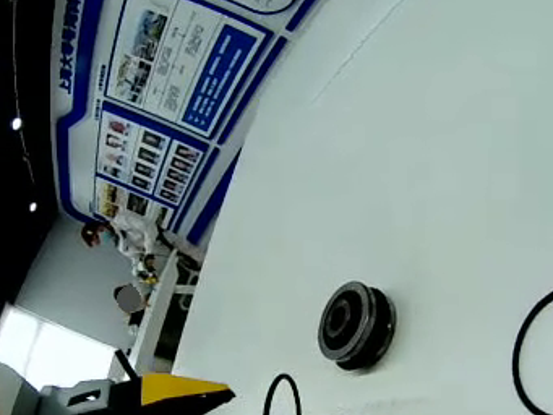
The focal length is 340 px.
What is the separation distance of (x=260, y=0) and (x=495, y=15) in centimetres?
214.1

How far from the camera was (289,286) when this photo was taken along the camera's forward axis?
0.288 meters

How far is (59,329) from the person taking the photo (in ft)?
11.055

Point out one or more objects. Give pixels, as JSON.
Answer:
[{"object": "loose ring", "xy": [518, 354]}]

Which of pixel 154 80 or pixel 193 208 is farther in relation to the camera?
pixel 193 208

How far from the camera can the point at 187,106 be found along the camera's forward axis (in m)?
2.677

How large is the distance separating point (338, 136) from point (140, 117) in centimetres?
286.0

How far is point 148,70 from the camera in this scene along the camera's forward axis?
7.940 ft

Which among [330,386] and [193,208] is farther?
[193,208]

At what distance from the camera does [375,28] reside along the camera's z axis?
38.6cm

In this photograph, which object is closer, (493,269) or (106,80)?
(493,269)

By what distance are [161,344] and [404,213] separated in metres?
2.235

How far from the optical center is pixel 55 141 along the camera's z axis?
3.115 meters

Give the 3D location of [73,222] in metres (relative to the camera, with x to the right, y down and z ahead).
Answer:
(-2.776, 0.119, 4.143)

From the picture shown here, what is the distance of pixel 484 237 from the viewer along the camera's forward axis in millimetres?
126

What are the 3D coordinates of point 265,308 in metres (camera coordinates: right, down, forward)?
(-0.011, 0.095, 0.313)

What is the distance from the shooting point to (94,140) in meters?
3.059

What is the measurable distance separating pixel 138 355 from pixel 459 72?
2.081m
